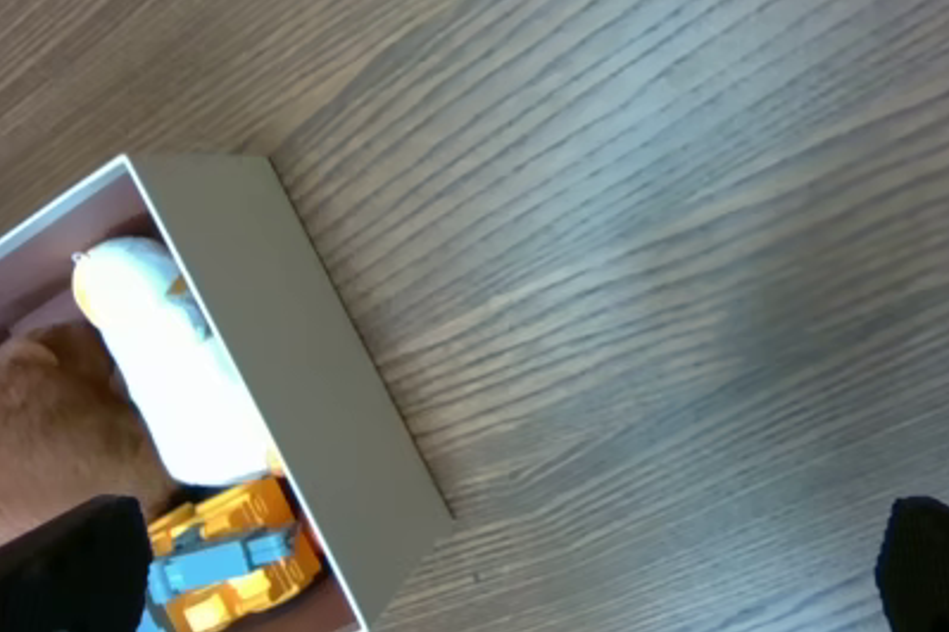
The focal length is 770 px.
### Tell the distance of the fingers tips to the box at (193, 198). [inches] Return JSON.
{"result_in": 9.5}

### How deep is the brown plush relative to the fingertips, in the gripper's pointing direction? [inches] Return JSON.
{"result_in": 7.5}

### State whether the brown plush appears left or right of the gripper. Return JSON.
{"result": "left"}

